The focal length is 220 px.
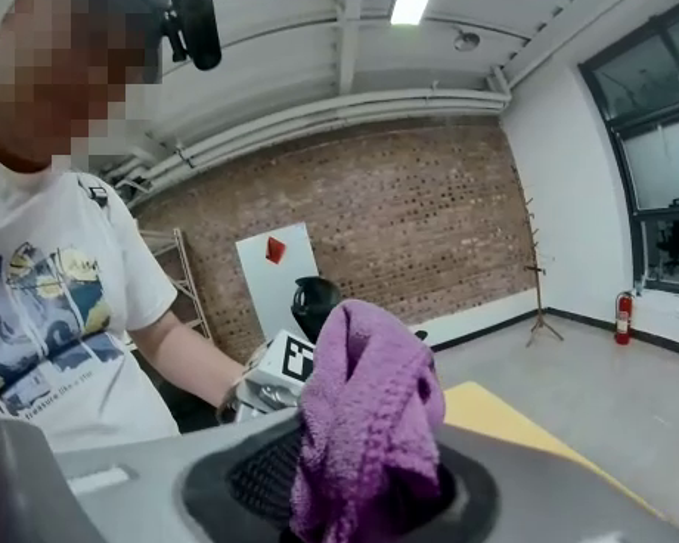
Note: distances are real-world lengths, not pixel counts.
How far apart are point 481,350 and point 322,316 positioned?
173.3 cm

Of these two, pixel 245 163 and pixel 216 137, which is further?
pixel 245 163

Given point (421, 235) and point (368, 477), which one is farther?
point (421, 235)

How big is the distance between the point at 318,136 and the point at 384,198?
0.85 meters

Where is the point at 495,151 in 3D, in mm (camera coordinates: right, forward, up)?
(1648, 2037, 1352)

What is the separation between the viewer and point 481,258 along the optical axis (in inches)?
80.66

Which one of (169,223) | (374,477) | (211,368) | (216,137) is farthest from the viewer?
(169,223)

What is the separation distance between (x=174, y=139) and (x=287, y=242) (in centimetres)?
167.7

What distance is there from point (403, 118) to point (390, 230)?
1.16 m

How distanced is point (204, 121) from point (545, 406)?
3407 millimetres

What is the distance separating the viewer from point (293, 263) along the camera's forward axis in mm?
1443

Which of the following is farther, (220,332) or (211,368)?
(220,332)

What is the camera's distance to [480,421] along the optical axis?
388 millimetres

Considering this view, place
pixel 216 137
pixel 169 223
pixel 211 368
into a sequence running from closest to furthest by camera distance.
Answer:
pixel 211 368
pixel 216 137
pixel 169 223

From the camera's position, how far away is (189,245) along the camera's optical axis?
1995 mm

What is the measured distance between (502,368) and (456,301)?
0.77 metres

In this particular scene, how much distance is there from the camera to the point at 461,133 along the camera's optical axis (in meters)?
2.03

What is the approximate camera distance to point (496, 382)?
1325 millimetres

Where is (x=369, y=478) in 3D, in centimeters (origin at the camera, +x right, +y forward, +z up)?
(1.0, 5.6, -6.9)

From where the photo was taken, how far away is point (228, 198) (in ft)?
6.53

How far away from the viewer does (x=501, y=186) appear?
204.4 cm

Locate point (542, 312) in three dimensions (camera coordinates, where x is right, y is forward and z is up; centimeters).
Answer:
(230.5, 199.3, -38.4)

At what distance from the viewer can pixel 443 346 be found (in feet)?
6.63
